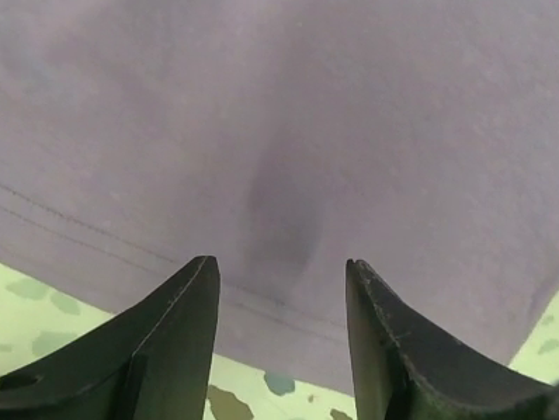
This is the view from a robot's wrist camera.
So which is further, point (219, 21) or point (370, 347)? point (219, 21)
How far do you reckon point (356, 61) is from point (438, 212) in inches? 2.3 in
Give the 3D distance separating point (160, 28) and point (190, 327). Use inches. 3.7 in
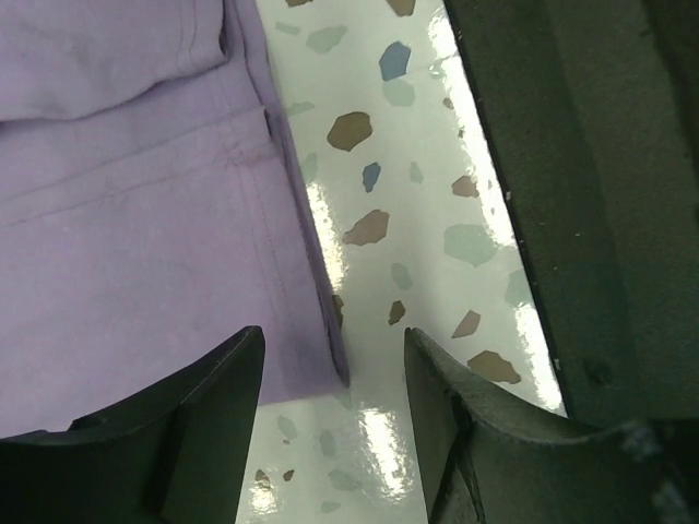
So which is further, point (407, 169) or point (555, 425)? point (407, 169)
How far do you reckon point (292, 495) is from point (310, 143) in inches? 5.9 in
Give the 3D distance separating point (604, 331) and point (407, 169). Use inches. 3.8 in
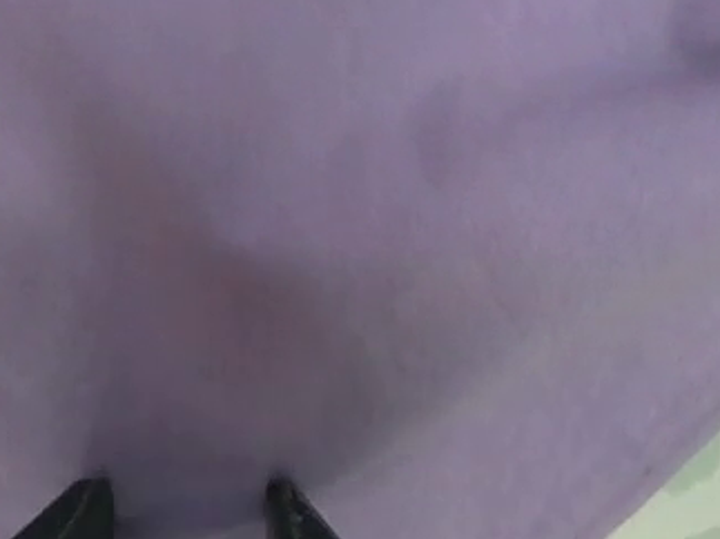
So which is further, point (105, 108) or point (680, 359)? point (680, 359)
How far do you reckon point (558, 27) is from point (680, 359) in inches? 2.3 in
Give the 3D distance separating point (105, 108) and point (248, 473). Use inches. 2.6 in
